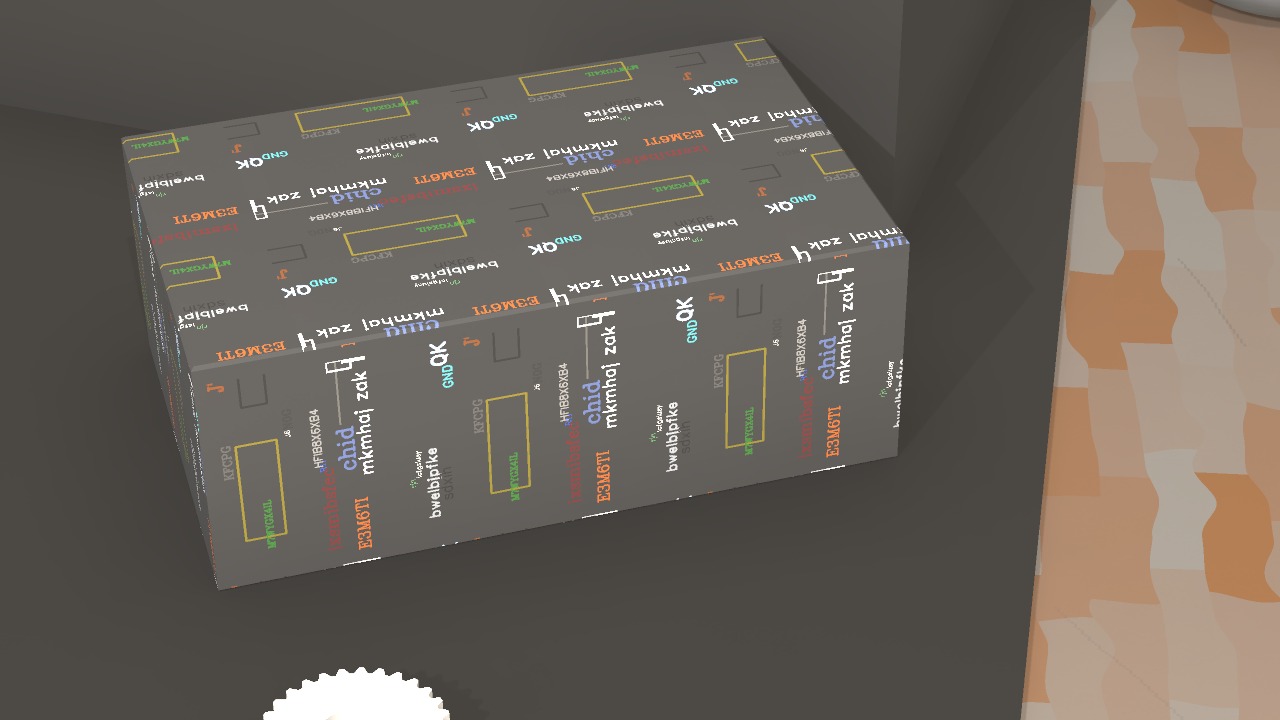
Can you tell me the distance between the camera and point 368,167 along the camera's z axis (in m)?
0.656

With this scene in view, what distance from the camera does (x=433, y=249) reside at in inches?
24.67

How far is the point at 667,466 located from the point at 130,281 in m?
0.171

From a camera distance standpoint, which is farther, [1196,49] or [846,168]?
[1196,49]

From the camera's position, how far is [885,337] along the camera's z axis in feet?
2.107

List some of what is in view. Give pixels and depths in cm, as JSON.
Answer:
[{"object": "box", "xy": [512, 305], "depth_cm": 60.8}]

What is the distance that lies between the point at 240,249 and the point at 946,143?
0.240m

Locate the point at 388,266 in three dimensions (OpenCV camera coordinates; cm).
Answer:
(-5.7, -2.1, 62.1)

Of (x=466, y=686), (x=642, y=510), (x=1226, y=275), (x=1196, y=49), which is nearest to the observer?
(x=466, y=686)

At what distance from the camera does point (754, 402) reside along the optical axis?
64.2 centimetres

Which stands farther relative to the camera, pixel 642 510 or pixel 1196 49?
pixel 1196 49

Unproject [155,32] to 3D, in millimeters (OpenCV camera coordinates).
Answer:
(-136, -92, 772)

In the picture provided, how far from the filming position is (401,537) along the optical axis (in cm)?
63.3

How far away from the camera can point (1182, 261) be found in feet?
2.420

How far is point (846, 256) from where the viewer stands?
2.052 feet

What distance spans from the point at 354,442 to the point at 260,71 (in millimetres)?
188

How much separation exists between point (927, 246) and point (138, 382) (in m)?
0.212

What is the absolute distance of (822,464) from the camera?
2.161 ft
